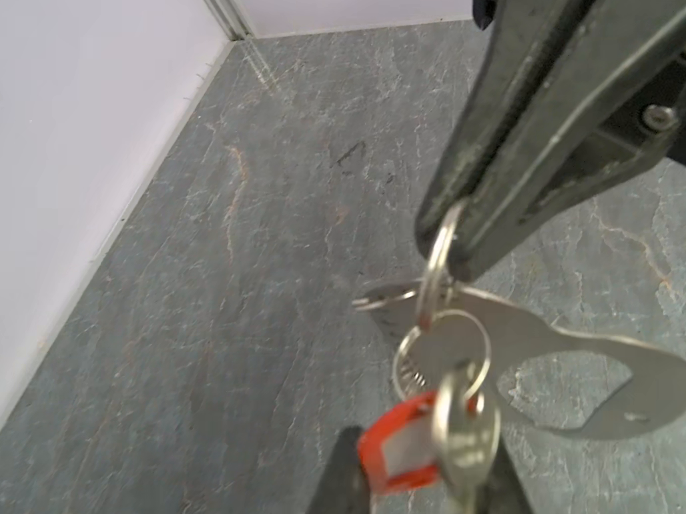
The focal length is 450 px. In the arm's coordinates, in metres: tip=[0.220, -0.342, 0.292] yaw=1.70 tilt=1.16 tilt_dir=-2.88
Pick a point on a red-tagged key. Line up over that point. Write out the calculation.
Red-tagged key: at (397, 448)
Where the gripper would land: (403, 457)
Gap right in the image ≈ 0.003 m
Gap up in the image ≈ 0.000 m
Image right, in the arm's axes = (cos(yaw), sin(yaw)) = (cos(1.70), sin(1.70)) = (-0.129, 0.992)
Image up, in the arm's axes = (-sin(yaw), cos(yaw)) = (-0.992, -0.129)
Move = gap right × image right + gap up × image up = 0.003 × (-0.129, 0.992) + 0.000 × (-0.992, -0.129) = (0.000, 0.003) m
New position = tip + move = (0.220, -0.342) + (0.000, 0.003) = (0.220, -0.339) m
Length of the move = √(0.000² + 0.003²) = 0.003 m
Lined up before the move (within 0.02 m)? 0.003 < 0.02, so yes
